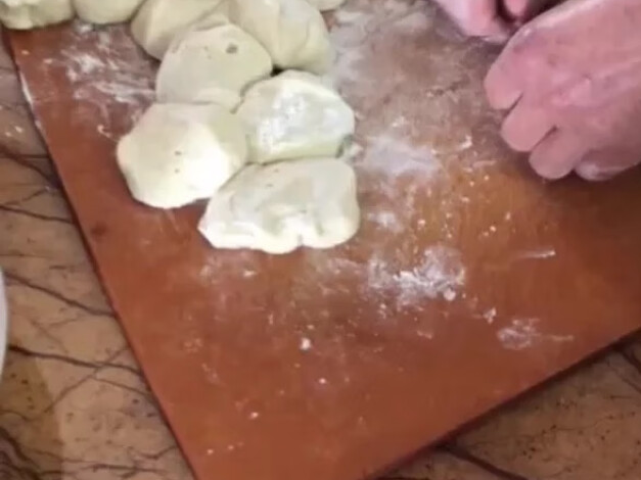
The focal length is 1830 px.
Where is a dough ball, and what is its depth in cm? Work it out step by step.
Position in the image: (284, 207)
Endpoints: (199, 222), (357, 196)
Span in the image = sqrt((357 - 199)^2 + (222 - 196)^2) = 160 px
Physical span: about 7.0 cm
Depth = focal length * physical span / span in the image = 1830 * 7.0 / 160 = 80.1 cm
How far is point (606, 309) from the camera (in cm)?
79.0
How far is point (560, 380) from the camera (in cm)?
77.0
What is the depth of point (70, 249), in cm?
80.5
